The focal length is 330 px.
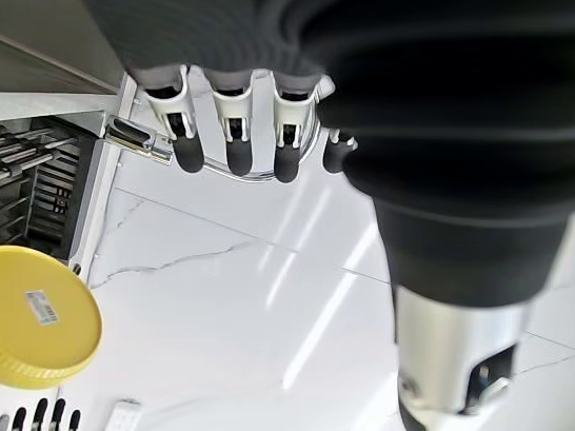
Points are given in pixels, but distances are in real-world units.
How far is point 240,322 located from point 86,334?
453mm

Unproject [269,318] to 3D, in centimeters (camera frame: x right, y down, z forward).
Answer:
(-5.0, 27.0, 84.1)

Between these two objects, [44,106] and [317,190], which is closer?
[44,106]

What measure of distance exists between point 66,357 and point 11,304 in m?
0.084

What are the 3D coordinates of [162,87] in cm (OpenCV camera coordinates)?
(-4.5, -4.6, 12.2)

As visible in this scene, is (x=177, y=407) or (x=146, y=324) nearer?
(x=146, y=324)

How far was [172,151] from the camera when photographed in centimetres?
54.3

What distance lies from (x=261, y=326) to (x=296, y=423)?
1.308 feet

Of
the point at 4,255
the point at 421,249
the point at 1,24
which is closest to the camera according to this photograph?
the point at 421,249

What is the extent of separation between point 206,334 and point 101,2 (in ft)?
2.817

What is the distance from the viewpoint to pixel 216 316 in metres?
0.819

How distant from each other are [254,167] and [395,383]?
79.6cm

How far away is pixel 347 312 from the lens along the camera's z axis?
870 millimetres

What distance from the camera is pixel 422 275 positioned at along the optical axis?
0.062 meters

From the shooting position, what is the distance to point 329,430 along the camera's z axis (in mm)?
1023

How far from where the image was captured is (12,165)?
0.302 m

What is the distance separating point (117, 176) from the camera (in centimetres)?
67.3

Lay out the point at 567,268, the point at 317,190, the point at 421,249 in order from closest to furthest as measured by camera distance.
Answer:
the point at 421,249 → the point at 317,190 → the point at 567,268

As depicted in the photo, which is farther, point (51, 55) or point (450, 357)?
point (51, 55)

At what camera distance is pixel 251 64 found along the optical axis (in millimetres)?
78

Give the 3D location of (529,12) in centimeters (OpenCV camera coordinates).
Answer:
(2.9, -2.4, 4.0)

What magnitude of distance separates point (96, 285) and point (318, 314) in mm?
540

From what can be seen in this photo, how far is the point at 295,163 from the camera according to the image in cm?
17.8
